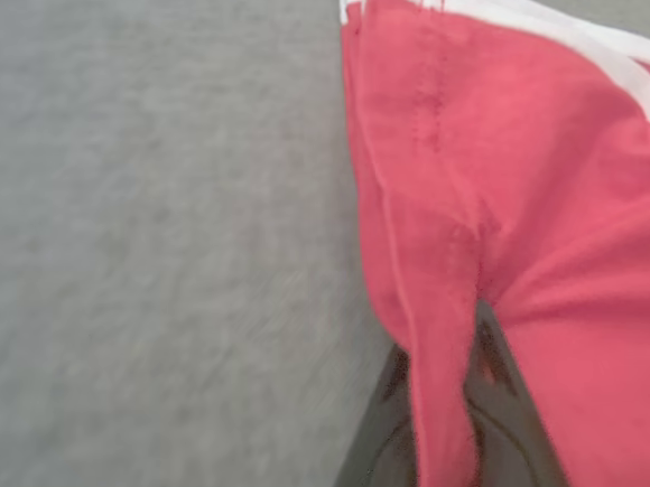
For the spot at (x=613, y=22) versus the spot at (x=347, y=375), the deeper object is the spot at (x=613, y=22).
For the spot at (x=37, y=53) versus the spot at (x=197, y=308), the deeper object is the spot at (x=37, y=53).
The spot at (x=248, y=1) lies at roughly 0.137 meters from the camera.
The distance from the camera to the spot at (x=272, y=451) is 0.087 meters.
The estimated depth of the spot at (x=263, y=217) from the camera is 0.107 meters.
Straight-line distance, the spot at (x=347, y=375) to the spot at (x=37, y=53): 0.086 meters.
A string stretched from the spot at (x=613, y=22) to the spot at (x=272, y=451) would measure 0.165 meters.
